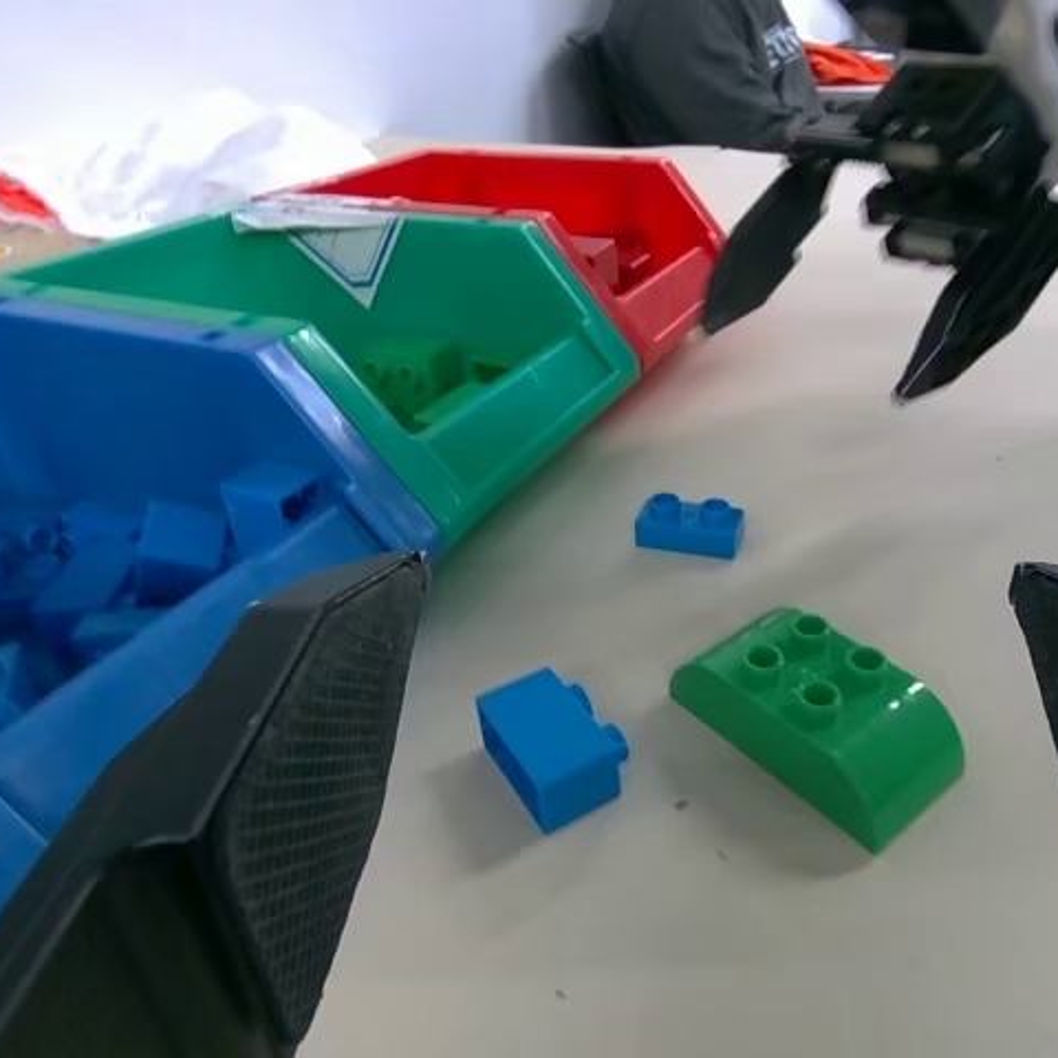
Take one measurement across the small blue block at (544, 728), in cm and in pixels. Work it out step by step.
Actual size ≈ 3.3 cm
Opposite edges: (514, 683), (596, 806)
Size in pixels = √((596 - 514)² + (806 - 683)²) = 148 px
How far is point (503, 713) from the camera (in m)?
0.187
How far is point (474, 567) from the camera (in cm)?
26.0
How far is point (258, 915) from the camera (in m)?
0.061
